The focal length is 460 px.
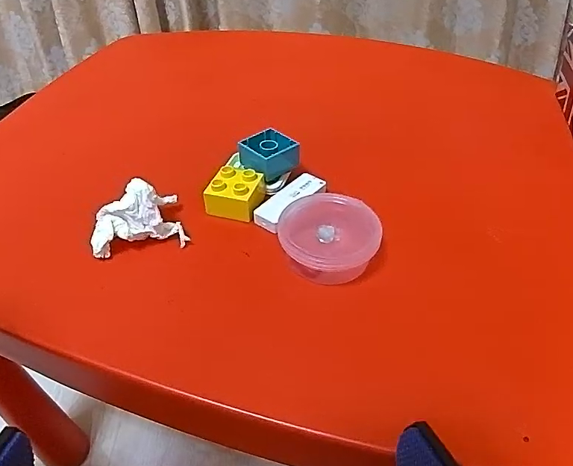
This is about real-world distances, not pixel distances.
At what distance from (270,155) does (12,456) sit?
0.260m

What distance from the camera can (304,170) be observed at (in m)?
0.343

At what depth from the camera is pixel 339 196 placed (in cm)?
28.3

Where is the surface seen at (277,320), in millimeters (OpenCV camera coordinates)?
(-5, 46, 240)

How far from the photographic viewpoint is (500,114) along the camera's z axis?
428 mm

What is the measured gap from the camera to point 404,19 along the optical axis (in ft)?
3.820

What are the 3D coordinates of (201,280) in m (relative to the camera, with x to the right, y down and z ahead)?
(-0.049, 0.027, 0.262)

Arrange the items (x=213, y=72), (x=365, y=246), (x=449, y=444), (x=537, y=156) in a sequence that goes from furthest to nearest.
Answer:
1. (x=213, y=72)
2. (x=537, y=156)
3. (x=365, y=246)
4. (x=449, y=444)

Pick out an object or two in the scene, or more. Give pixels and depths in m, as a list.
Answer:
- lidded pink tub [330,237]: 0.262 m

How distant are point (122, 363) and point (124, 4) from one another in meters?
1.228

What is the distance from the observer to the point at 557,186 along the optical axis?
1.115ft

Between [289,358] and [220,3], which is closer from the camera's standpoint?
[289,358]

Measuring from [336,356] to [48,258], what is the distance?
0.651 feet

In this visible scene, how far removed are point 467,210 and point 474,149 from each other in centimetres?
9.0

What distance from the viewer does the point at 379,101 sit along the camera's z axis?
0.434 meters

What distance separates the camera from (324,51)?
0.535 metres

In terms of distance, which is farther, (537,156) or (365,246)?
(537,156)

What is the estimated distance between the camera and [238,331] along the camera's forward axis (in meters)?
0.235
